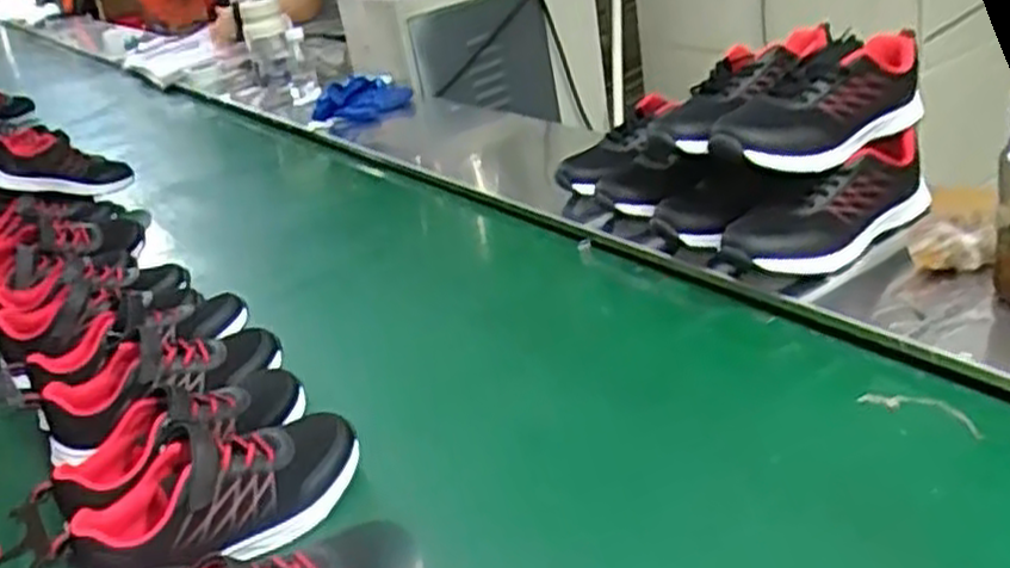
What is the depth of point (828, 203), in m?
0.867
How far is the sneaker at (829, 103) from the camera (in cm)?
90.9
